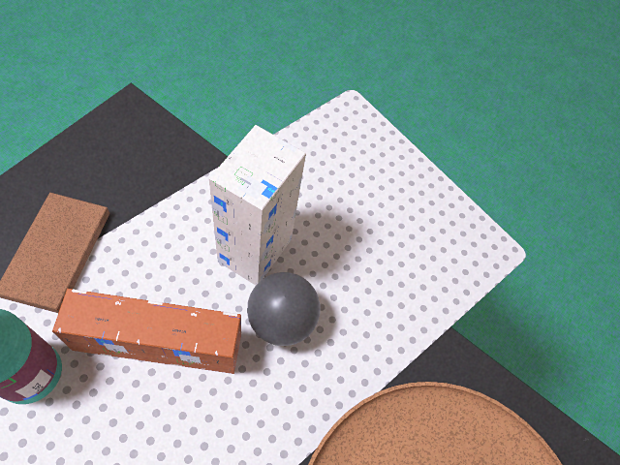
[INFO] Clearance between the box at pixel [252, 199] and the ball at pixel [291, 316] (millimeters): 9
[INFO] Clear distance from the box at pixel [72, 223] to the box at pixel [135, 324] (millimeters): 20
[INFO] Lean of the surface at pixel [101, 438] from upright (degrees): 90
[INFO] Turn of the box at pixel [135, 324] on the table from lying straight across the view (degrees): 7
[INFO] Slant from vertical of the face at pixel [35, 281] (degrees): 90
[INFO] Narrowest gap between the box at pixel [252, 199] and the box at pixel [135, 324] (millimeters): 50
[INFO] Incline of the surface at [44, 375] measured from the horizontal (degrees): 90
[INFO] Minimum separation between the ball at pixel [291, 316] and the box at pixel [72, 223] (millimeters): 167
